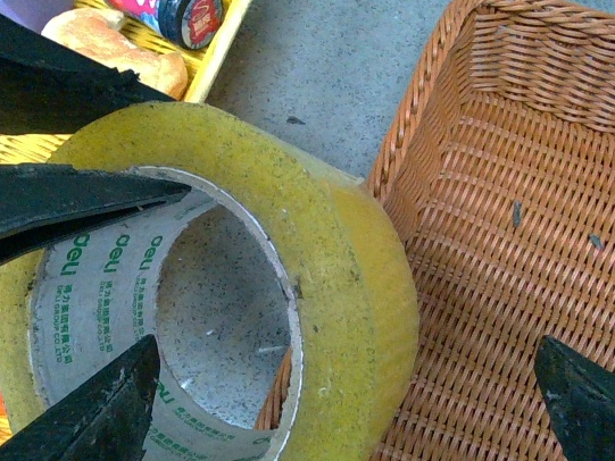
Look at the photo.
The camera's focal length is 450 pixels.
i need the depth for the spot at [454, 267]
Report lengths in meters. The spot at [454, 267] has a depth from the camera of 0.281 m.
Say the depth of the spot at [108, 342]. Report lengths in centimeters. The distance between the lens and the spot at [108, 342] is 13.7 cm.
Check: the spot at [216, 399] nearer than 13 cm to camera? no
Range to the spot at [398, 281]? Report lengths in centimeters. The spot at [398, 281] is at a depth of 10.8 cm.
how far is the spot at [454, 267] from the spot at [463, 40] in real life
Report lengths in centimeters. The straight-line distance between the spot at [463, 40] and the spot at [454, 267] is 14.1 cm.
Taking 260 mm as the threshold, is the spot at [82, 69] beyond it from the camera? no
